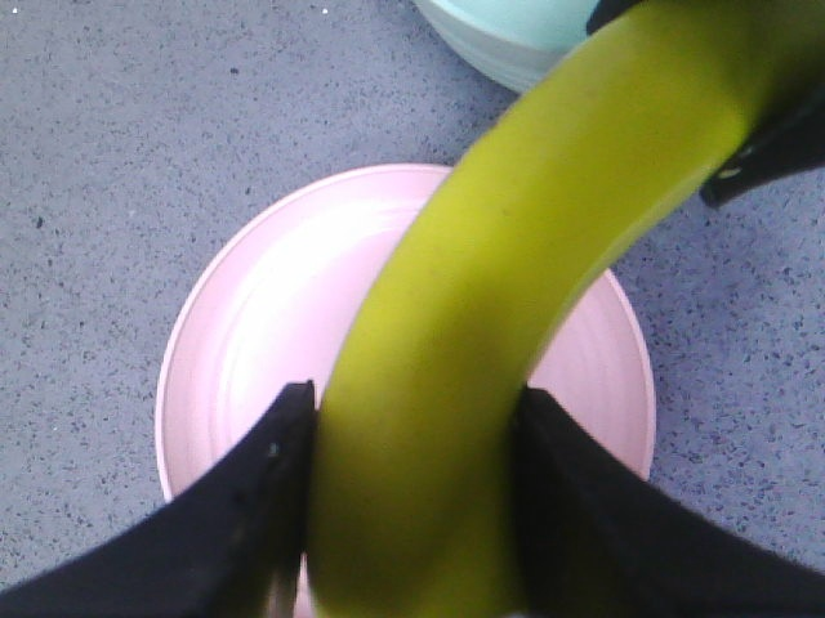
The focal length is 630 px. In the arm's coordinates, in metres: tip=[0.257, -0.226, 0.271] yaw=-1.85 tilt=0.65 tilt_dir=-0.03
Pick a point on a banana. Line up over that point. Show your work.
Banana: at (602, 148)
Where the gripper would land: (411, 463)
Error right in the picture ~ 0.033 m
Error up in the picture ~ 0.051 m
Picture right, in the arm's axes = (cos(yaw), sin(yaw)) = (cos(-1.85), sin(-1.85)) = (-0.276, -0.961)
Picture up, in the arm's axes = (-sin(yaw), cos(yaw)) = (0.961, -0.276)
Move = error right * picture right + error up * picture up = 0.033 * (-0.276, -0.961) + 0.051 * (0.961, -0.276) = (0.040, -0.046) m
Goal = tip + move = (0.257, -0.226) + (0.040, -0.046) = (0.297, -0.272) m
Distance to move = sqrt(0.040**2 + (-0.046)**2) = 0.061 m
Lined up to begin with (within 0.02 m)? 0.061 >= 0.02, so no
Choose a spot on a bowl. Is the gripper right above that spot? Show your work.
Bowl: at (513, 39)
Where the gripper would land: (411, 463)
Error right in the picture ~ 0.020 m
Error up in the picture ~ 0.131 m
Picture right, in the arm's axes = (cos(yaw), sin(yaw)) = (cos(-1.85), sin(-1.85)) = (-0.276, -0.961)
Picture up, in the arm's axes = (-sin(yaw), cos(yaw)) = (0.961, -0.276)
Move = error right * picture right + error up * picture up = 0.020 * (-0.276, -0.961) + 0.131 * (0.961, -0.276) = (0.120, -0.055) m
Goal = tip + move = (0.257, -0.226) + (0.120, -0.055) = (0.377, -0.281) m
Distance to move = sqrt(0.120**2 + (-0.055)**2) = 0.132 m
Lined up (within 0.02 m)? 0.132 >= 0.02, so no
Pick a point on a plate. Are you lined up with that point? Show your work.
Plate: at (264, 318)
Where the gripper would land: (411, 463)
Error right in the picture ~ -0.091 m
Error up in the picture ~ 0.059 m
Picture right, in the arm's axes = (cos(yaw), sin(yaw)) = (cos(-1.85), sin(-1.85)) = (-0.276, -0.961)
Picture up, in the arm's axes = (-sin(yaw), cos(yaw)) = (0.961, -0.276)
Move = error right * picture right + error up * picture up = -0.091 * (-0.276, -0.961) + 0.059 * (0.961, -0.276) = (0.082, 0.071) m
Goal = tip + move = (0.257, -0.226) + (0.082, 0.071) = (0.339, -0.155) m
Distance to move = sqrt(0.082**2 + 0.071**2) = 0.108 m
Lined up (within 0.02 m)? 0.108 >= 0.02, so no
